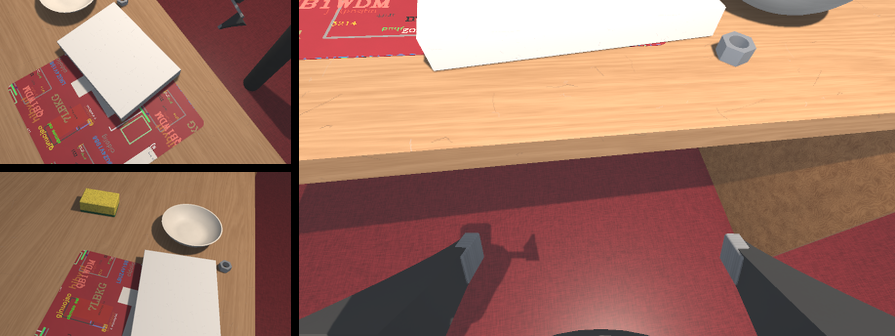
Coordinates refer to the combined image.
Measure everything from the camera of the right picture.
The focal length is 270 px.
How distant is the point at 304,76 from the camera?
18.7 centimetres

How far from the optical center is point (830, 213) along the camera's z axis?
0.658 metres

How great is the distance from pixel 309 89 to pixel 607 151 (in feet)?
0.667

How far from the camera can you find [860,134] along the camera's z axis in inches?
22.66

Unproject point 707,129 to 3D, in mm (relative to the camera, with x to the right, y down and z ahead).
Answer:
(80, -28, 196)

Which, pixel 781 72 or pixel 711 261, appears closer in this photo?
pixel 781 72

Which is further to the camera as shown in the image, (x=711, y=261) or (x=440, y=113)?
(x=711, y=261)

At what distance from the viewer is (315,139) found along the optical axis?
0.535ft

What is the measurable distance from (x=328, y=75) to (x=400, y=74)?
45 mm

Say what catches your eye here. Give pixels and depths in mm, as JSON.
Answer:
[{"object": "nut", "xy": [734, 53], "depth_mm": 221}]

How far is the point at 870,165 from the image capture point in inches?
22.24

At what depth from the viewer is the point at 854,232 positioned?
3.572 ft

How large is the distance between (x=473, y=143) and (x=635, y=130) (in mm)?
105

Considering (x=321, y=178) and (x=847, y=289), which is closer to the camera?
(x=321, y=178)

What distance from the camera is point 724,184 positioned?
107.5 centimetres

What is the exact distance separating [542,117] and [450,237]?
955 mm

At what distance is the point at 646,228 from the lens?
1033mm

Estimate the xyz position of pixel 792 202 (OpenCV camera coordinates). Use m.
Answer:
(0.557, 0.099, 0.764)
